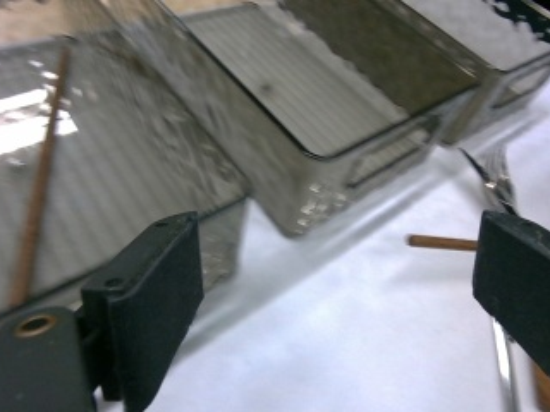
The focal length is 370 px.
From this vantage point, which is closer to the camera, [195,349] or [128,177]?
[195,349]

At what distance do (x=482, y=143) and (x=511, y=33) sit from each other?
0.136 m

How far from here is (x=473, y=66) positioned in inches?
10.13

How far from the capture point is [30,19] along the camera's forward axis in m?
0.303

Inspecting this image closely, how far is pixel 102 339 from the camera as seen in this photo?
0.067 metres

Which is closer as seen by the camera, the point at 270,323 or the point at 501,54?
the point at 270,323

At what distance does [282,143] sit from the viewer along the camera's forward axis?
188 millimetres

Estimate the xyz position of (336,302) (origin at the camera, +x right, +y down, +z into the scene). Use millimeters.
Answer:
(36, 57, 215)

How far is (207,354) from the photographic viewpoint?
0.191 metres

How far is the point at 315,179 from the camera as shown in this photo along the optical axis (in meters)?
0.187

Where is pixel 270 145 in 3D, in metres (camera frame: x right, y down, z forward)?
(-0.002, -0.032, 0.200)

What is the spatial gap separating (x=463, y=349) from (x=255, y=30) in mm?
330

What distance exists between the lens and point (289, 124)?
0.969 ft

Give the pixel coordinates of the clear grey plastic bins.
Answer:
[323, 110]

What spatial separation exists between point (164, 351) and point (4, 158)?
0.743ft

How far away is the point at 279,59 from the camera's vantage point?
1.142 ft

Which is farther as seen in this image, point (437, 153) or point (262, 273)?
point (437, 153)

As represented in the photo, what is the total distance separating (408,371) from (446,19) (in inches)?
15.37
